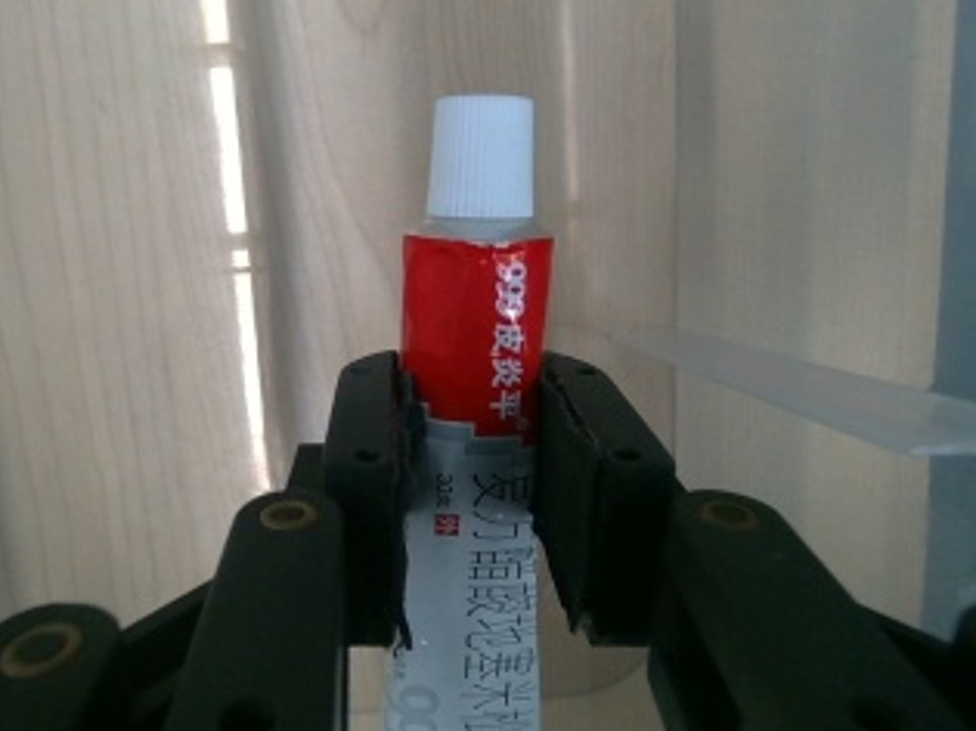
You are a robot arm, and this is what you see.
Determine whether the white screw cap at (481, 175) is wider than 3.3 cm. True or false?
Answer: False
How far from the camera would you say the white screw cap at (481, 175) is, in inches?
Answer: 3.7 in
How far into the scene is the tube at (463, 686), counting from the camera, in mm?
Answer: 104 mm
